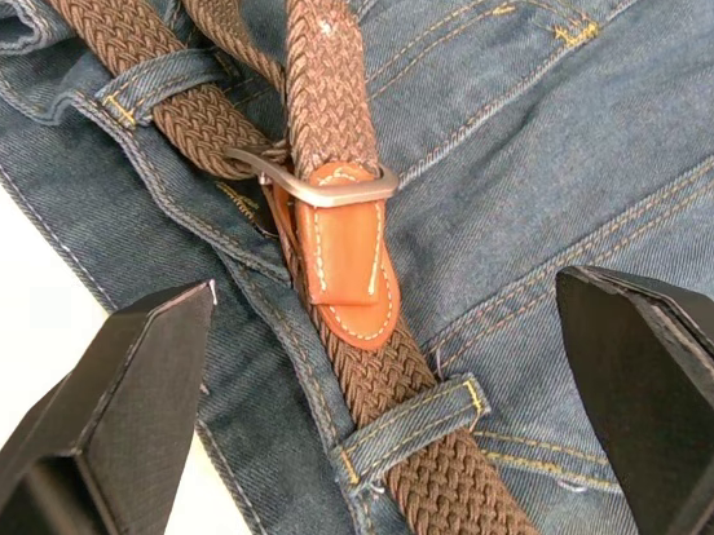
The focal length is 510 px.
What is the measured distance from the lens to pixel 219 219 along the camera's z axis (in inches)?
6.16

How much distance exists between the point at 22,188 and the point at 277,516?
13.8cm

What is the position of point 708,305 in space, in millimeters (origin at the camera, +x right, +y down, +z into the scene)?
(50, 5, 71)

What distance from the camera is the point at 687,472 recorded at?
64 millimetres

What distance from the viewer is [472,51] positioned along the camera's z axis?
0.650 ft

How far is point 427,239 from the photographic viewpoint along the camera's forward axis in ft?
0.572

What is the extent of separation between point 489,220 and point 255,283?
8.2 cm

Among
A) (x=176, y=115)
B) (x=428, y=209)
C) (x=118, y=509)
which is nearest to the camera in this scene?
(x=118, y=509)

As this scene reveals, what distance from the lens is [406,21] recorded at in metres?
0.200

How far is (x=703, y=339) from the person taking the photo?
0.066 meters

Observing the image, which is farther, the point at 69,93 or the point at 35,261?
the point at 35,261

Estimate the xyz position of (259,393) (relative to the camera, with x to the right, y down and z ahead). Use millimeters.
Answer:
(-30, 38, 154)

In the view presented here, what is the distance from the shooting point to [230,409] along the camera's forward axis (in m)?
0.154

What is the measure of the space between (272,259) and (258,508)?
0.074 metres

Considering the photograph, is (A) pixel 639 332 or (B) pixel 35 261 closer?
(A) pixel 639 332

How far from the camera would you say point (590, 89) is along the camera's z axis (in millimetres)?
196

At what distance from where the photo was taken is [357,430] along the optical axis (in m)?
0.134

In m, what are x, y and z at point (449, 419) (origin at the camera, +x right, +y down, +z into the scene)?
(0.026, 0.043, 0.143)

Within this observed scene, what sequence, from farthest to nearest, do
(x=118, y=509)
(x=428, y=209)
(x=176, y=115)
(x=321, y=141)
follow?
(x=428, y=209) > (x=176, y=115) > (x=321, y=141) > (x=118, y=509)

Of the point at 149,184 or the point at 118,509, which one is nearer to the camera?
the point at 118,509

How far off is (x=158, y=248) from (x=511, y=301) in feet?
0.390

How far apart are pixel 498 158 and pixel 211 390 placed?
0.126 meters

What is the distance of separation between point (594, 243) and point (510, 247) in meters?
0.030
